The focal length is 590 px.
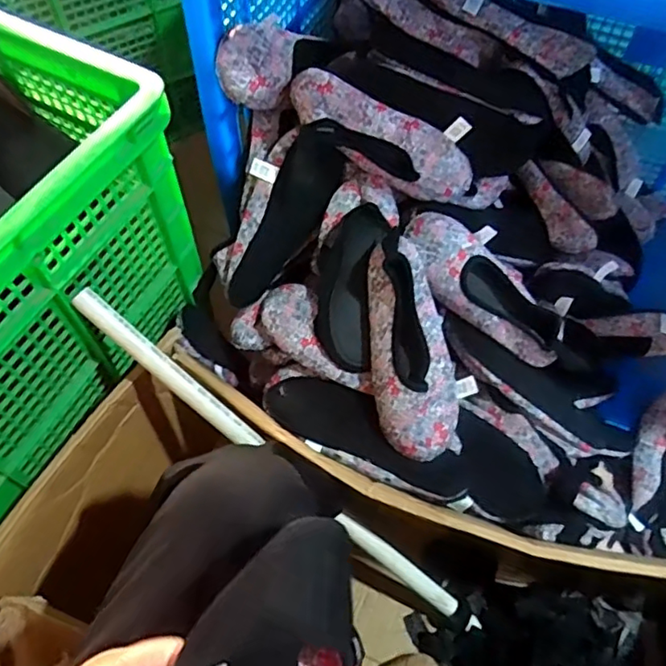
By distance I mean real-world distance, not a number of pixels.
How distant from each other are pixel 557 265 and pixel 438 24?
38.4 cm

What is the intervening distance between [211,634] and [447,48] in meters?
0.81

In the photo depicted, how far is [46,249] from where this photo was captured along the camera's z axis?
0.55 metres

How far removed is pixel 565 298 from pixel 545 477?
29.8 cm

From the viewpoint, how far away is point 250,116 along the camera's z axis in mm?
784

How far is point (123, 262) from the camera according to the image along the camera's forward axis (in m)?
0.67

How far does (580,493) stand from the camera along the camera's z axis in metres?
0.75

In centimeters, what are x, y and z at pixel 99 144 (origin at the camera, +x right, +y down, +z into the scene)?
(-21.5, -17.3, 54.4)

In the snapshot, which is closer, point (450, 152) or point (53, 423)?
point (53, 423)

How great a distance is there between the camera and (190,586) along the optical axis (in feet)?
1.31

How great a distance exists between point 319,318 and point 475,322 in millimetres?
203

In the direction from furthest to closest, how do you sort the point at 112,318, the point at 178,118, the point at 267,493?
the point at 178,118 → the point at 112,318 → the point at 267,493

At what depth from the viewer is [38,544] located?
65.3 centimetres

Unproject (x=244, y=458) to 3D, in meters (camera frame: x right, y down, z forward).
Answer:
(-0.070, 0.100, 0.469)

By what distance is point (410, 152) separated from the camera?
2.473 ft

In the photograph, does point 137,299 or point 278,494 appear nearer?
point 278,494

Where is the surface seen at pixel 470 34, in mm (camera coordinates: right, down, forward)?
(203, -438, 870)

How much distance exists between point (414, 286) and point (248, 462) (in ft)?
1.03

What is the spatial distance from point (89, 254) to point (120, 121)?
139 millimetres

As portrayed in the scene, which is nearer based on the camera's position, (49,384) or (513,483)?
(49,384)

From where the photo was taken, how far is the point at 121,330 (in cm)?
61.3

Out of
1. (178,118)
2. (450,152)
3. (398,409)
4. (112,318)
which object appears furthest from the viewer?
(178,118)

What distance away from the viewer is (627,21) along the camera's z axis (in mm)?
963
